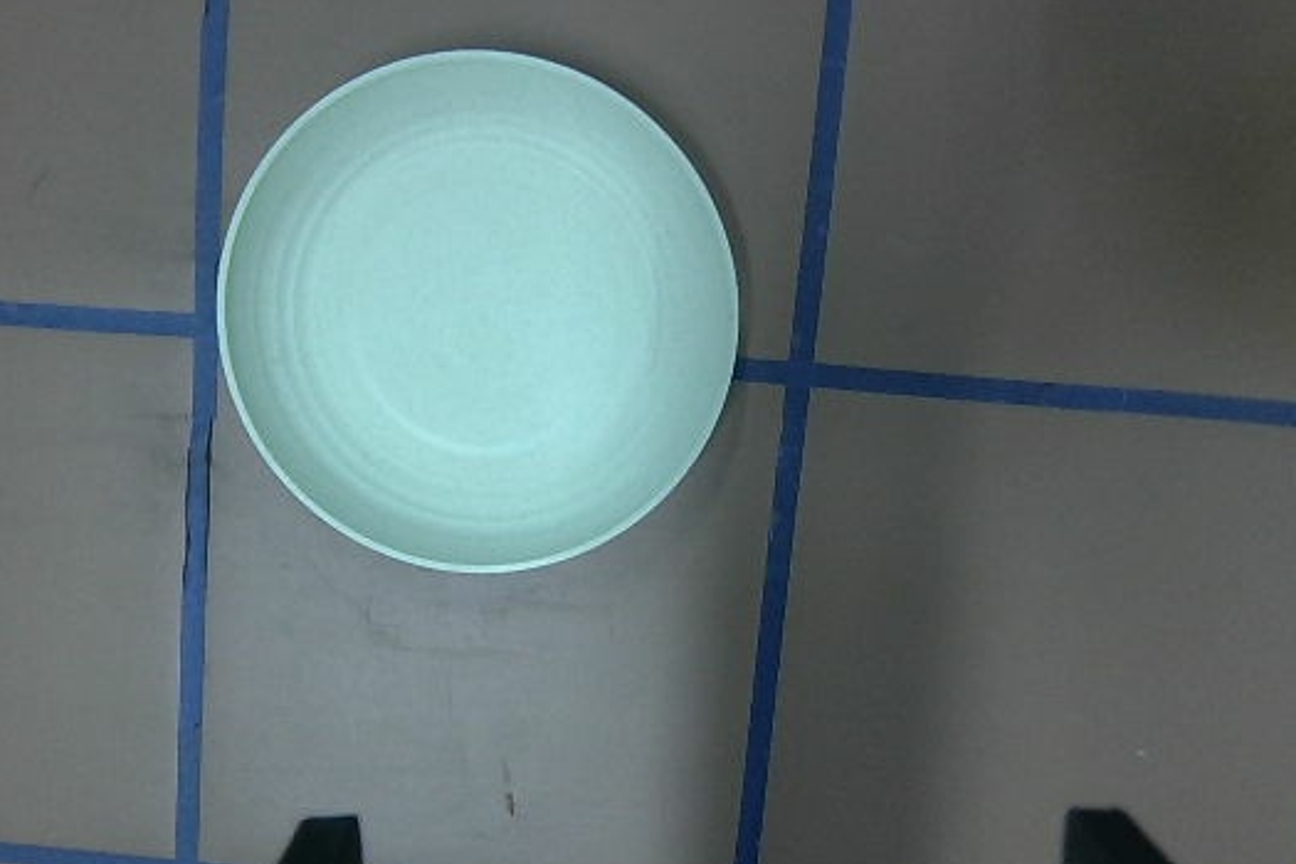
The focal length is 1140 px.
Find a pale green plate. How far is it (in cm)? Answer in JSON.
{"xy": [480, 272], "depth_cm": 45.8}
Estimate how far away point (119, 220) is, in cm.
46.2
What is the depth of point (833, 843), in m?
0.493
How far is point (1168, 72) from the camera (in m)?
0.444
